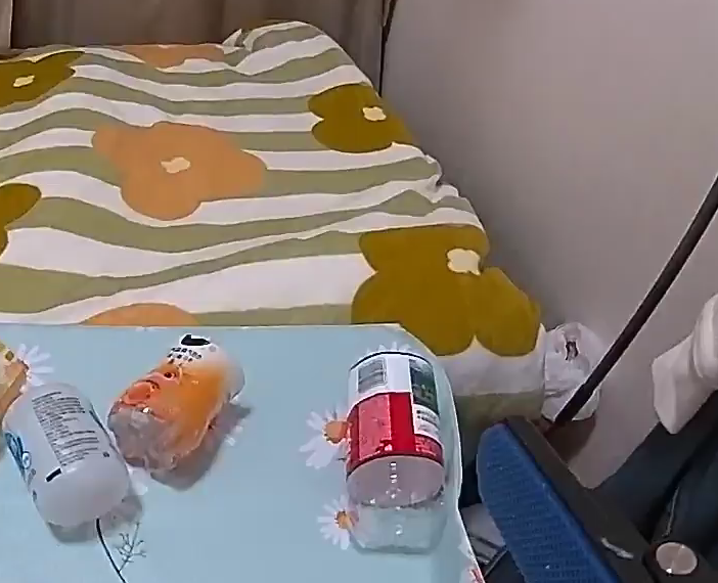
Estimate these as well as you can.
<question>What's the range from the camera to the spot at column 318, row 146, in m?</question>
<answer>about 1.116m</answer>
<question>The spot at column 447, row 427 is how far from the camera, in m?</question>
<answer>about 0.433m</answer>
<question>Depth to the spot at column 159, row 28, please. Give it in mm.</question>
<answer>about 1489mm</answer>
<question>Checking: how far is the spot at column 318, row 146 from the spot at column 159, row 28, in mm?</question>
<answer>about 720mm</answer>
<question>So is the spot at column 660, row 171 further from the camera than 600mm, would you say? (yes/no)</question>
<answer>yes</answer>
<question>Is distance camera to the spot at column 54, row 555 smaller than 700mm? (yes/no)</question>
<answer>yes</answer>
